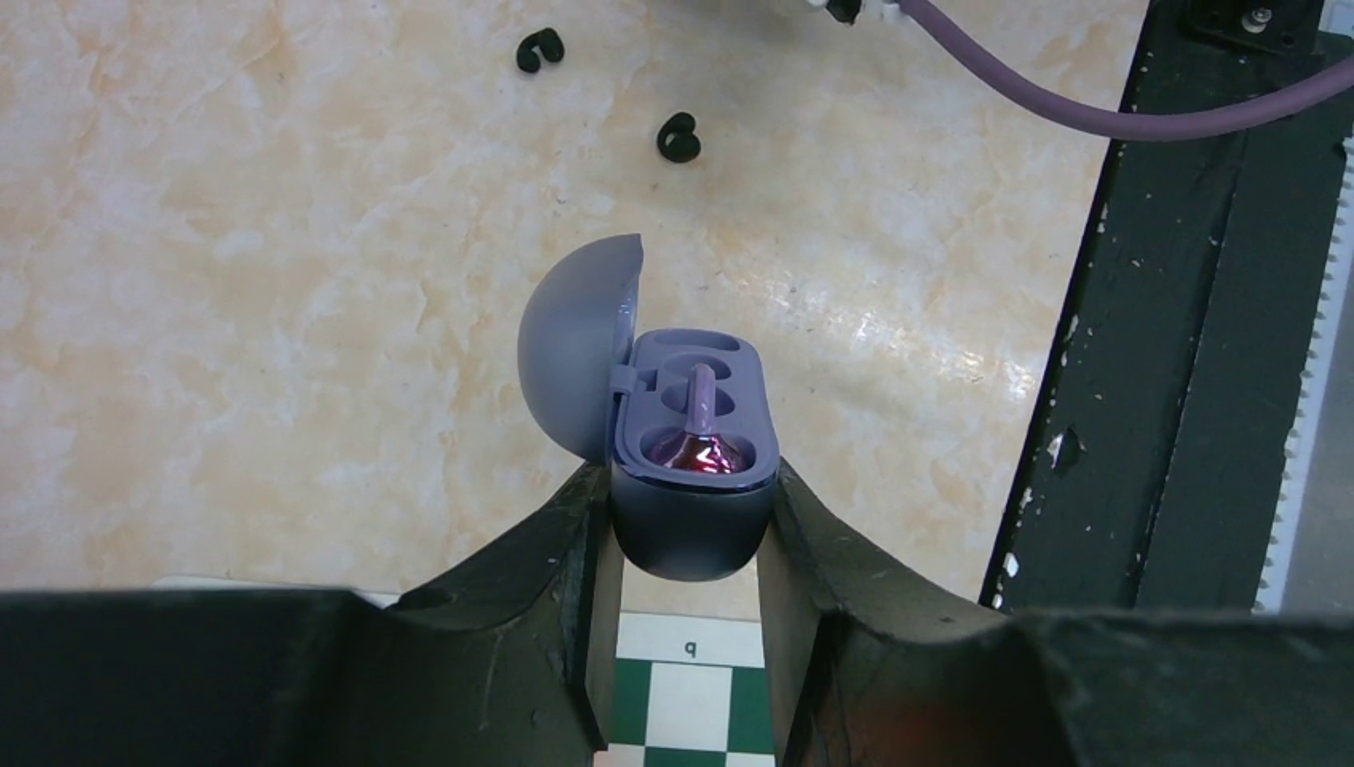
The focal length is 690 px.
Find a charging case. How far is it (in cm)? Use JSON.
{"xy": [688, 536], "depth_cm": 10.7}
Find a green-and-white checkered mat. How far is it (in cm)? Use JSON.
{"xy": [688, 702], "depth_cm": 31.6}
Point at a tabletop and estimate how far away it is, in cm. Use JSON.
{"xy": [289, 290], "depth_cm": 35.3}
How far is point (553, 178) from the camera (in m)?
0.367
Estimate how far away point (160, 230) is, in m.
0.358
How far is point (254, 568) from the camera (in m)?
0.327
